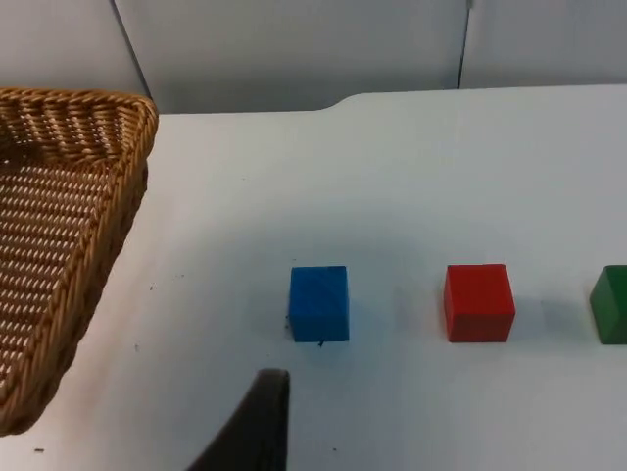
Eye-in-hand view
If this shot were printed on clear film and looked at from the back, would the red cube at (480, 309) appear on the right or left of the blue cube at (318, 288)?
Left.
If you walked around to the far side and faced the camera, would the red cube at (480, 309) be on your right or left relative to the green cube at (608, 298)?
Right.
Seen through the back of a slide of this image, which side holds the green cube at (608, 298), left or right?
Left.
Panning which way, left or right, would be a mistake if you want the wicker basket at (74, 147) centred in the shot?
Right.
